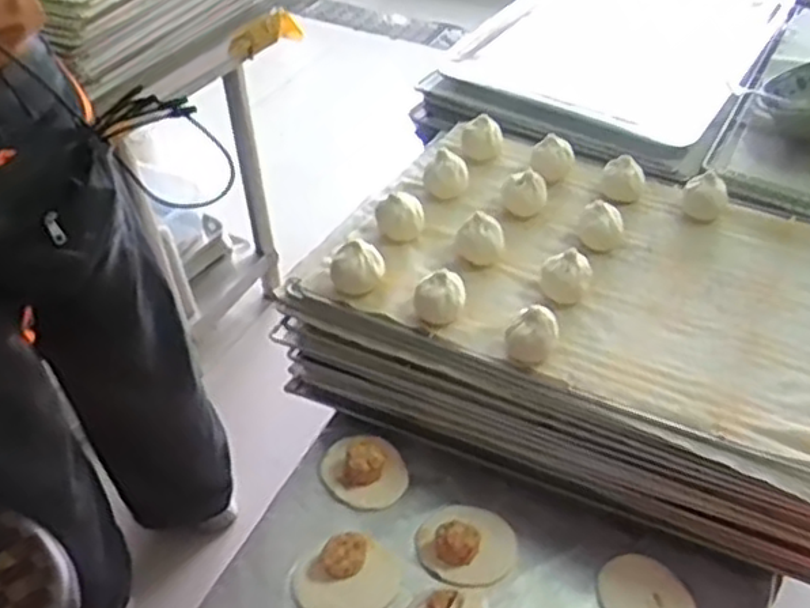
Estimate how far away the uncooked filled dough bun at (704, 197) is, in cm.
95.5
